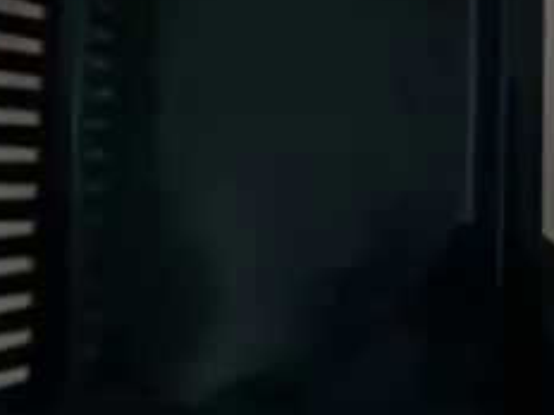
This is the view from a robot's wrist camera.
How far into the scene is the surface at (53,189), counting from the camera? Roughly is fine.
roughly 0.16 metres
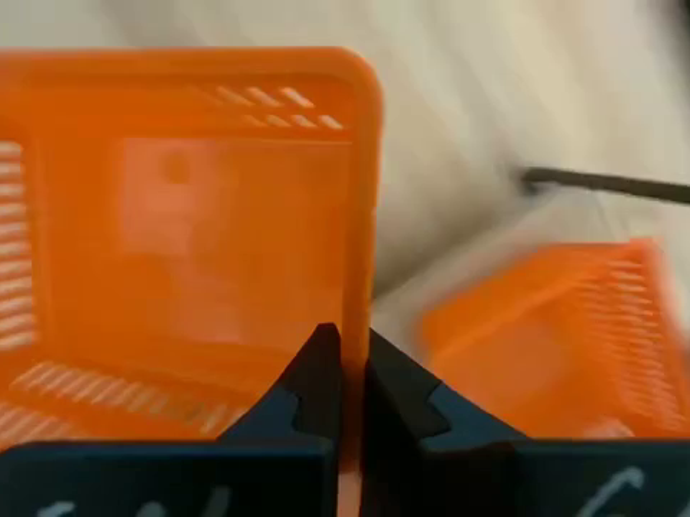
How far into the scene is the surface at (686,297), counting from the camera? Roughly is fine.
roughly 0.36 metres
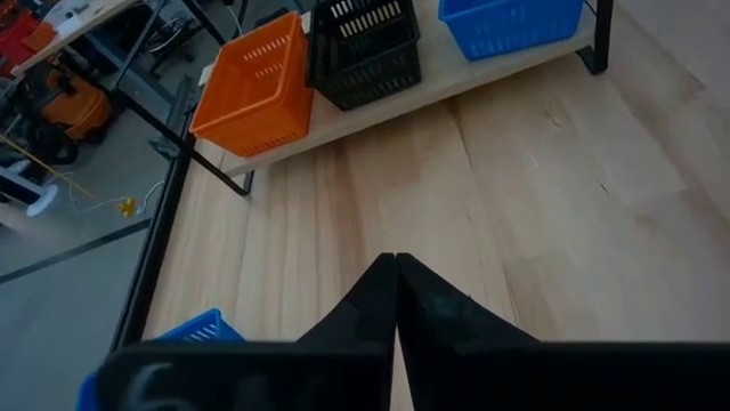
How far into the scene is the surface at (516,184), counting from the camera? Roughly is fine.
roughly 0.31 metres
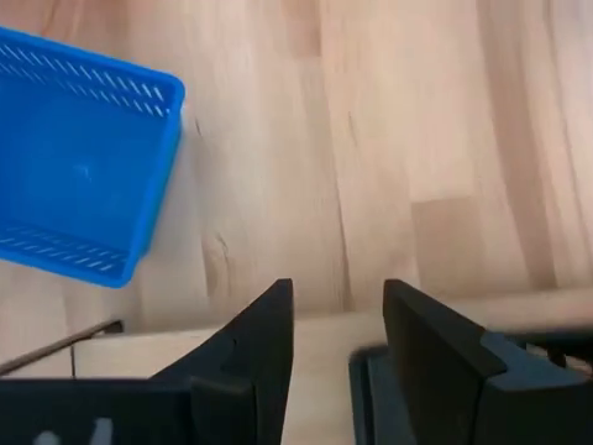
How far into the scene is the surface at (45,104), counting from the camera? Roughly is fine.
roughly 0.27 metres
